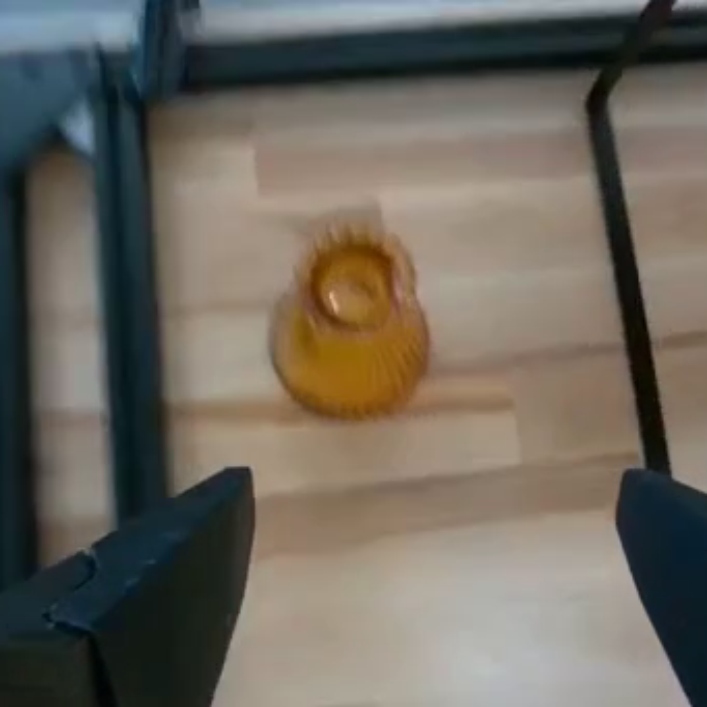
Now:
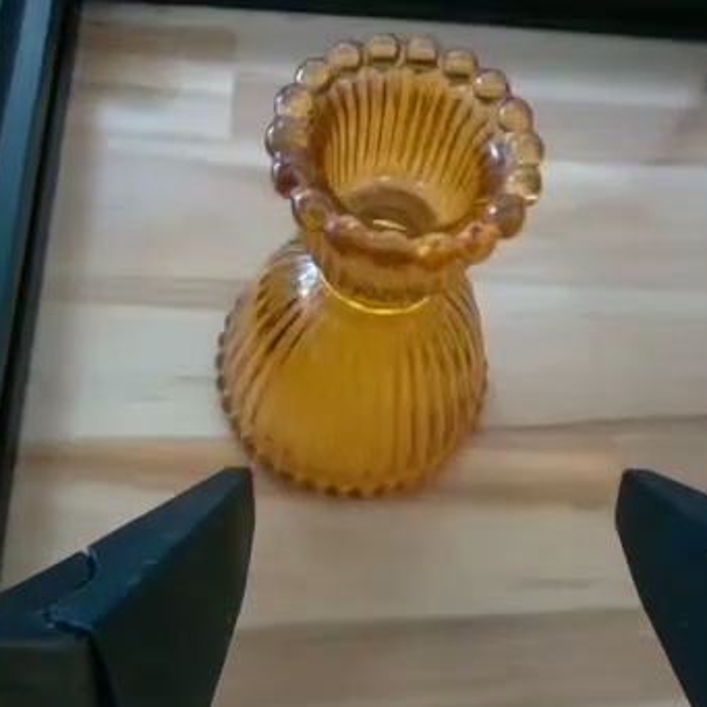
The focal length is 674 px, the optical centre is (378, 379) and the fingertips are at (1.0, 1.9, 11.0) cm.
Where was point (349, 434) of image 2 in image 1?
[348, 390]
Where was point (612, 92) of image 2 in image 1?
[514, 123]
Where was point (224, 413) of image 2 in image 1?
[278, 376]
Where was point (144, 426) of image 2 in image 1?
[235, 388]
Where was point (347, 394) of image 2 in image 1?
[344, 370]
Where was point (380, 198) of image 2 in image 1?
[349, 287]
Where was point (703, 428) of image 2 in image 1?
[566, 357]
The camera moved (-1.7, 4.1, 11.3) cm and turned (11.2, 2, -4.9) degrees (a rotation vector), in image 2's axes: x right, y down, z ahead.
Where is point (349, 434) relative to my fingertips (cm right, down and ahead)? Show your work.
Match in image 1: (348, 390)
Lens distortion: small
With the camera's turn undone = (348, 390) rotated by (-11.2, -2, 4.9) degrees = (317, 520)
Disparity in y = 520 - 434 = 86 px
Pixels from centre = 520 - 379 = 141 px
Depth = (focal length * move down - pixels from centre * move ahead) / disparity = (674 * 4.1 - 141 * 11.3) / 86 = (2763.4 - 1593.3) / 86 = 1170.1 / 86 = 13.6 cm
Right of the camera = (x - centre x) * depth / focal length = (349 - 378) * 13.6 / 674 = -0.6 cm
Down from the camera = (y - centre y) * depth / focal length = (434 - 379) * 13.6 / 674 = 1.1 cm
Offset = (right, down, depth) - fingertips = (-0.6, 1.1, 13.6) - (1.0, 1.9, 11.0) = (-1.6, -0.8, 2.6) cm
If I closed now, would that point be between the fingertips? no
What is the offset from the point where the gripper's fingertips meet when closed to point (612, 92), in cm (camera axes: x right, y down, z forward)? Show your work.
Match in image 1: (514, 123)
Lens distortion: small
With the camera's turn undone = (514, 123) rotated by (-11.2, -2, 4.9) degrees = (498, 277)
Disparity in y = 277 - 92 = 185 px
Pixels from centre = 277 - 379 = -102 px
Depth = (focal length * move down - pixels from centre * move ahead) / disparity = (674 * 4.1 - (-102) * 11.3) / 185 = (2763.4 - (-1152.6)) / 185 = 3916 / 185 = 21.2 cm
Right of the camera = (x - centre x) * depth / focal length = (612 - 378) * 21.2 / 674 = 7.4 cm
Down from the camera = (y - centre y) * depth / focal length = (92 - 379) * 21.2 / 674 = -9.0 cm
Offset = (right, down, depth) - fingertips = (7.4, -9.0, 21.2) - (1.0, 1.9, 11.0) = (6.4, -10.9, 10.2) cm
If I closed now, would that point be between the fingertips? no
